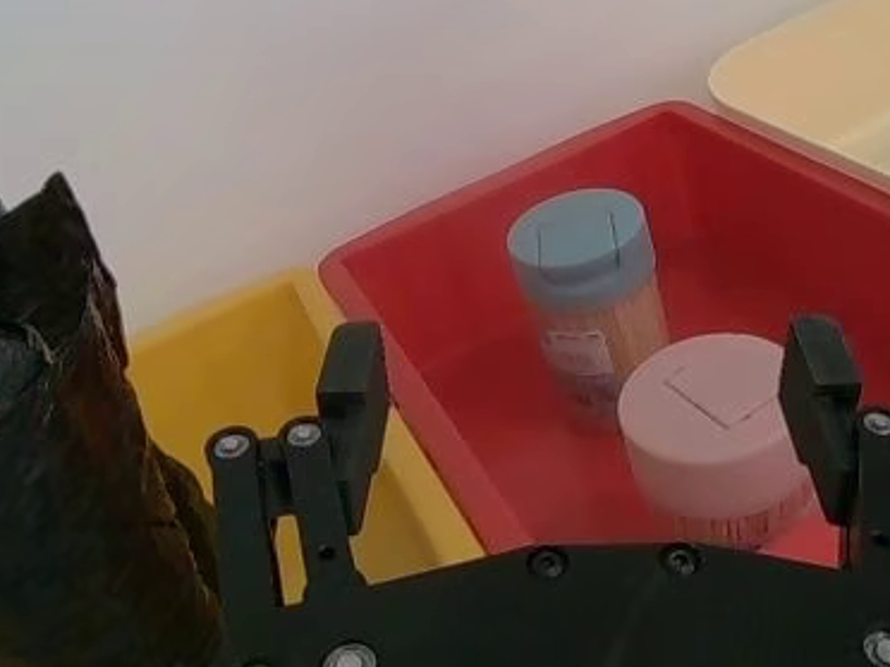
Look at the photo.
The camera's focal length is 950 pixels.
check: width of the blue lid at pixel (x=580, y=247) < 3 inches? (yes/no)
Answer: yes
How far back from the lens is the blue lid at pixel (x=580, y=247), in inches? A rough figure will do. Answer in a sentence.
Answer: The camera sees the blue lid at pixel (x=580, y=247) at a depth of 13 inches.
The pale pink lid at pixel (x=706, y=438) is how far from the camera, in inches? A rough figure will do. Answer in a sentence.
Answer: In this image, the depth of the pale pink lid at pixel (x=706, y=438) is roughly 9 inches.
